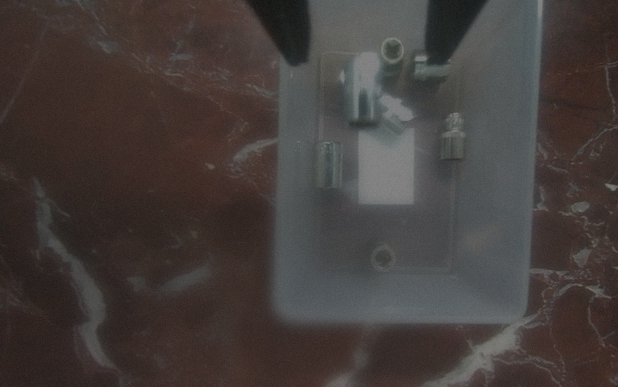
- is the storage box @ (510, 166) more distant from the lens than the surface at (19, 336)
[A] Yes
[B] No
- B
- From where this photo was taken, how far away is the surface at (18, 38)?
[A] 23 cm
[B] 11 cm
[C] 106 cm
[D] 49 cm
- A
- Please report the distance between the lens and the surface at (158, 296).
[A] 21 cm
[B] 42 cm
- A
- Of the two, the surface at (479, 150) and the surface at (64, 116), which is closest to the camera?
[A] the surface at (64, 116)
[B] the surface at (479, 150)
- B
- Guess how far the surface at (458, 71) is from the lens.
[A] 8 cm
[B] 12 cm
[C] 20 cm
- C
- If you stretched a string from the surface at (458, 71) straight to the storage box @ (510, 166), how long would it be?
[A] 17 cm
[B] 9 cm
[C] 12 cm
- B
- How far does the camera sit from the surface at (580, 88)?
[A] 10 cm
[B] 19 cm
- B
